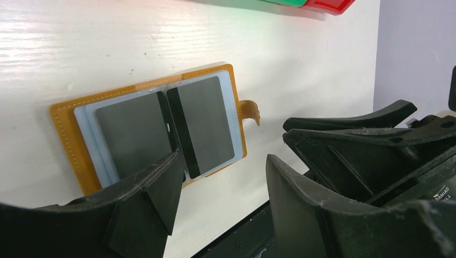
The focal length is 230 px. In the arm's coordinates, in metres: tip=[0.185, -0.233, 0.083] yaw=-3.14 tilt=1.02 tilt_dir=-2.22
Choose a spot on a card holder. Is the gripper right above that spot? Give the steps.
Card holder: pixel (103, 124)
Where the gripper would land: (169, 142)
Error right in the image: about -0.051 m
Error up in the image: about 0.019 m
Image right, in the arm's axes = (cos(yaw), sin(yaw)) = (cos(-3.14), sin(-3.14)) = (-1.000, -0.002)
Image up, in the arm's axes = (-sin(yaw), cos(yaw)) = (0.002, -1.000)
Move = error right * image right + error up * image up = -0.051 * (-1.000, -0.002) + 0.019 * (0.002, -1.000) = (0.051, -0.019) m
Goal = tip + move = (0.185, -0.233) + (0.051, -0.019) = (0.236, -0.252) m
Distance to move = sqrt(0.051^2 + (-0.019)^2) = 0.054 m
Lined up (within 0.02 m)? 0.054 >= 0.02, so no
